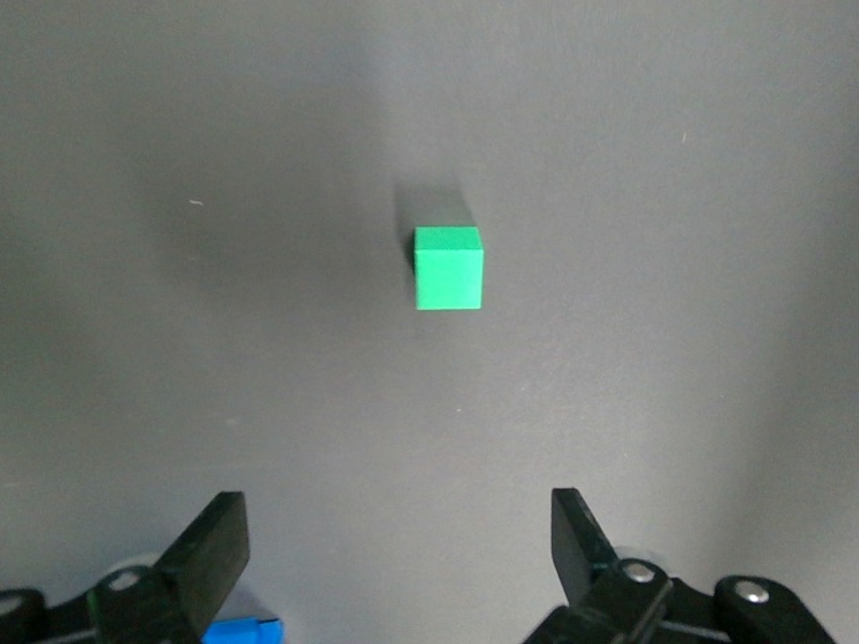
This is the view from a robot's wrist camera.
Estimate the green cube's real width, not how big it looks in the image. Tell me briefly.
Looks like 3.5 cm.

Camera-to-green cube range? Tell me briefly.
Roughly 26.9 cm.

